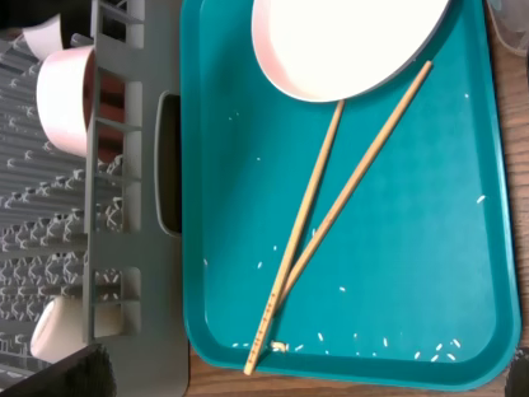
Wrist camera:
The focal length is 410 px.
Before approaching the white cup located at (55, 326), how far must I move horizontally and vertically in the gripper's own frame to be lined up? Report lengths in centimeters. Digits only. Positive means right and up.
(-22.7, -16.9)
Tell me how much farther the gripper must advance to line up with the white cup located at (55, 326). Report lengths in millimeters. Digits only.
219
